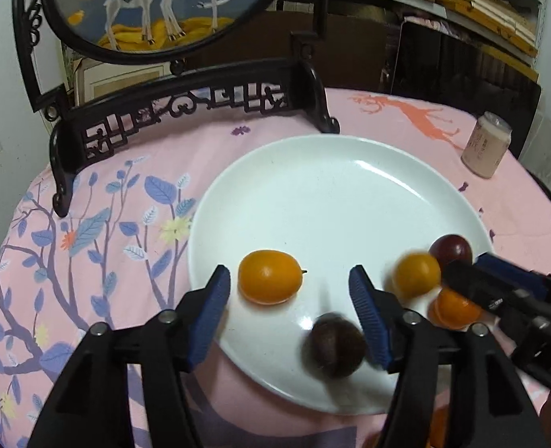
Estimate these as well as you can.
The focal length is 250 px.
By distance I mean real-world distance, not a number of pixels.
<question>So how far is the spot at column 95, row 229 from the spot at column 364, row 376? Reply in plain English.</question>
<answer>0.270m</answer>
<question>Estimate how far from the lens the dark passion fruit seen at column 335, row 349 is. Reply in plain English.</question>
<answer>Looks like 0.125m.</answer>
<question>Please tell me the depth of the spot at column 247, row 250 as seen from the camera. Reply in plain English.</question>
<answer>Around 0.194m.</answer>
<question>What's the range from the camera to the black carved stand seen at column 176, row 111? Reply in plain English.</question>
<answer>It's about 0.284m away.</answer>
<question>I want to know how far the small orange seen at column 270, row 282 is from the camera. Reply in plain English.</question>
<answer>0.142m from the camera.</answer>
